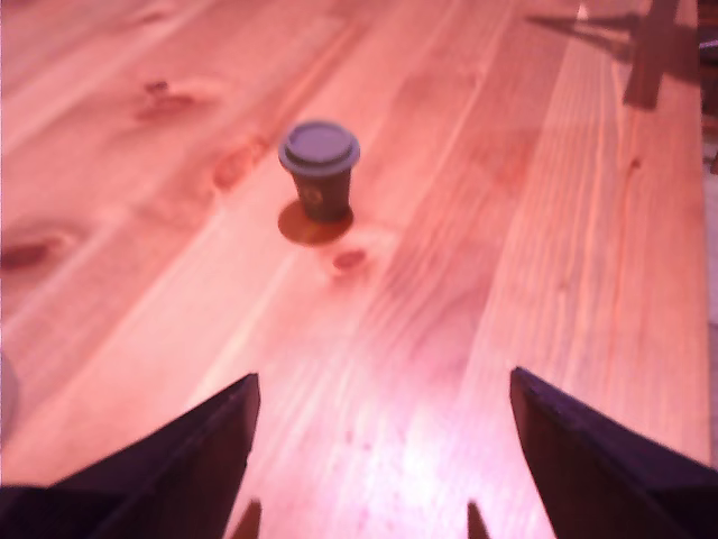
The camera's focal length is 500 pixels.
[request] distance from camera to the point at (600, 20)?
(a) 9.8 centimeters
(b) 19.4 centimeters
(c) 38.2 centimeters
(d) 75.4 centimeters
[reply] c
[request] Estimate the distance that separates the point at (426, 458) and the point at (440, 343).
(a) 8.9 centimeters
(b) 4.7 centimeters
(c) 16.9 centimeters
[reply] b
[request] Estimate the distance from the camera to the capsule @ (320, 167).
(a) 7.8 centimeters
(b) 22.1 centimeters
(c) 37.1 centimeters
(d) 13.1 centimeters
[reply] b
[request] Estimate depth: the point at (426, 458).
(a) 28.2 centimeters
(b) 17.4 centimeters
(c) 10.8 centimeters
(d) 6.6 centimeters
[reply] b
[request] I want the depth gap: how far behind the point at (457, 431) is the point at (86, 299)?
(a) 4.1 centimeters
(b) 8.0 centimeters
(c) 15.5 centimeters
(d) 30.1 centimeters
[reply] a
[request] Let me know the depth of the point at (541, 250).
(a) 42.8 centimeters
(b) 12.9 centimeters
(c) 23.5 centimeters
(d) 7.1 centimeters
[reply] c
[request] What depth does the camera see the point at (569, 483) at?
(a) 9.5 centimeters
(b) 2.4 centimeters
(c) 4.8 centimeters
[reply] a
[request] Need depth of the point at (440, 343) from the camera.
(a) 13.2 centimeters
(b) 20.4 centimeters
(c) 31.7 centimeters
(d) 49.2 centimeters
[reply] b
